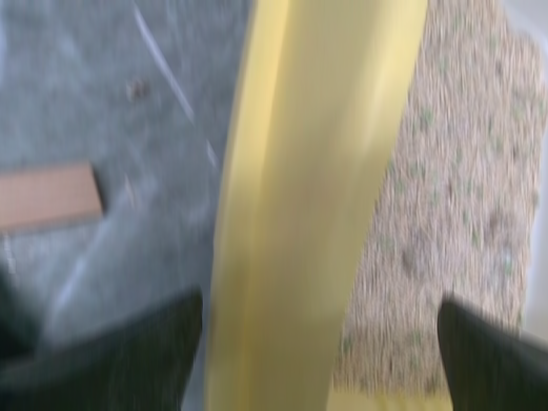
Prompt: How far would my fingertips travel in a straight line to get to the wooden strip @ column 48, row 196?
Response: Roughly 14 cm.

